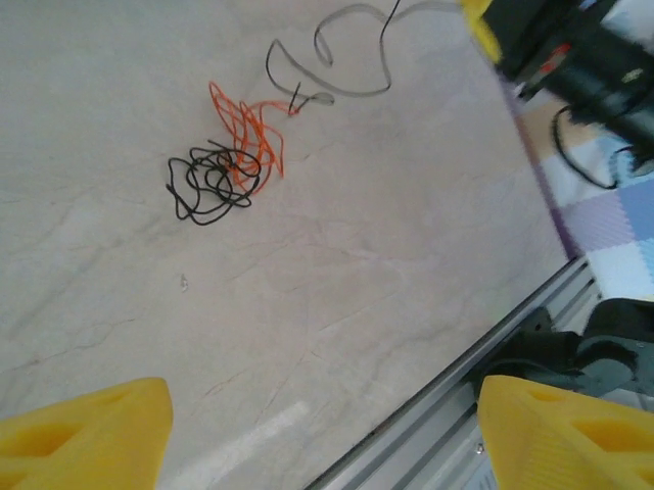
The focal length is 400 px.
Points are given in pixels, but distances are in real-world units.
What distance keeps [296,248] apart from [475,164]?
0.324 meters

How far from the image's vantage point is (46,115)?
239 mm

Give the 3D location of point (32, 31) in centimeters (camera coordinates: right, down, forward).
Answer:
(-17.8, -13.3, 24.5)

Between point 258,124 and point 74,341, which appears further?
point 258,124

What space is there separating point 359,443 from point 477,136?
0.431 metres

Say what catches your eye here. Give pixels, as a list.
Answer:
- tangled cables (227, 168)

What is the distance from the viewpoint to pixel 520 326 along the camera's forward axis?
1.606 ft

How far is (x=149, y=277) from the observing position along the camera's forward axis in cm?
25.2

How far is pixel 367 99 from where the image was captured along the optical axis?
426 mm

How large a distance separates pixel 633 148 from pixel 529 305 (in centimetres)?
27.1

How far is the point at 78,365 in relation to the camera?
21.8 centimetres

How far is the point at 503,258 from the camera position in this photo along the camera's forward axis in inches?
20.23

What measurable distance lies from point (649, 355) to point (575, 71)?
0.823ft

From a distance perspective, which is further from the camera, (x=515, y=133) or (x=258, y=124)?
(x=515, y=133)

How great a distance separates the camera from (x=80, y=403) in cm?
7.7

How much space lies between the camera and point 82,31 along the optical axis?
26.3 cm

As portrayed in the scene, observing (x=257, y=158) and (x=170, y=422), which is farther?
(x=257, y=158)

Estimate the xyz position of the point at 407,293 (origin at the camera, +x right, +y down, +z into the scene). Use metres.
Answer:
(0.083, 0.046, 0.389)
